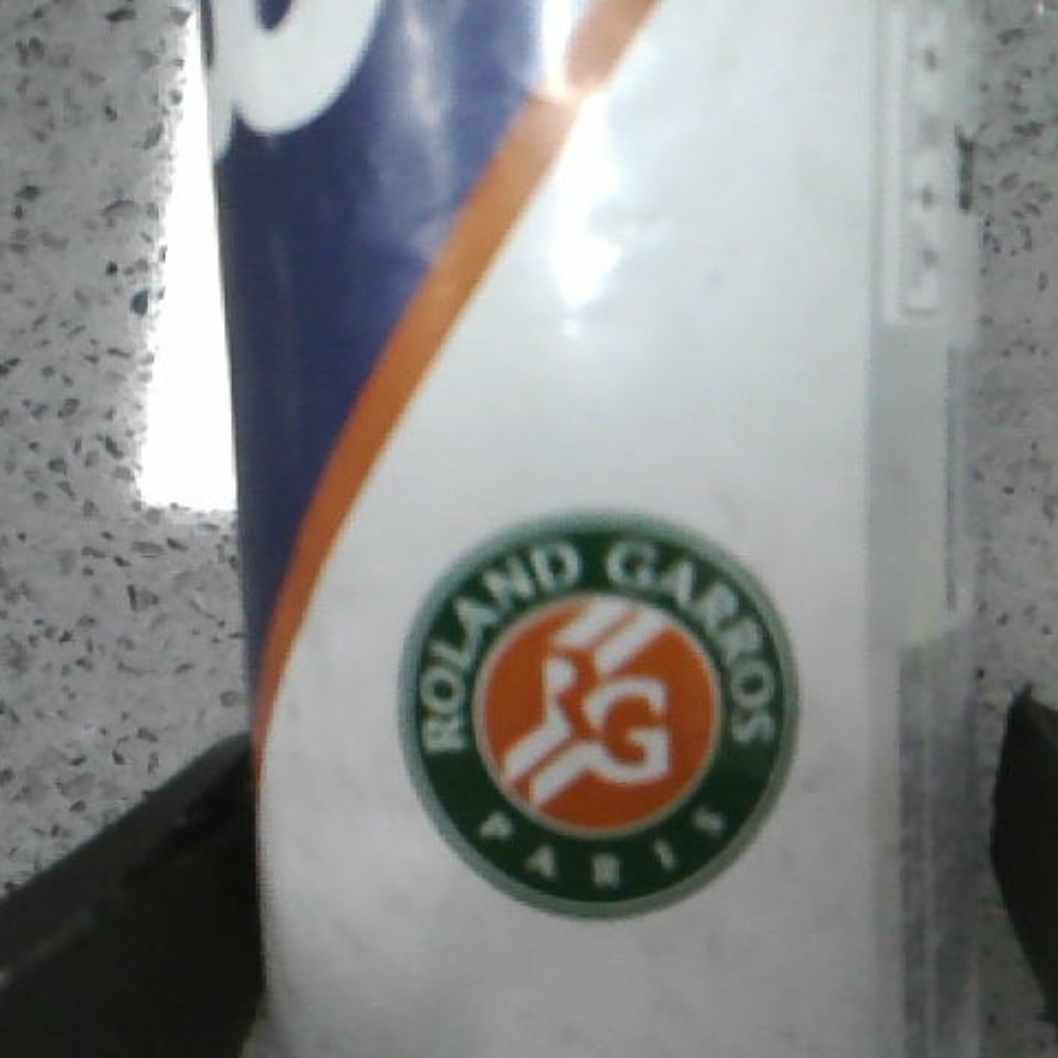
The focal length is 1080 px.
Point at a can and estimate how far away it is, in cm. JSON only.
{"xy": [598, 292], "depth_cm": 7.4}
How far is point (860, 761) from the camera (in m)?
0.081
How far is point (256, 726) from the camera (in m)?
0.088
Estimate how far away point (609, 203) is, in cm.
7.3
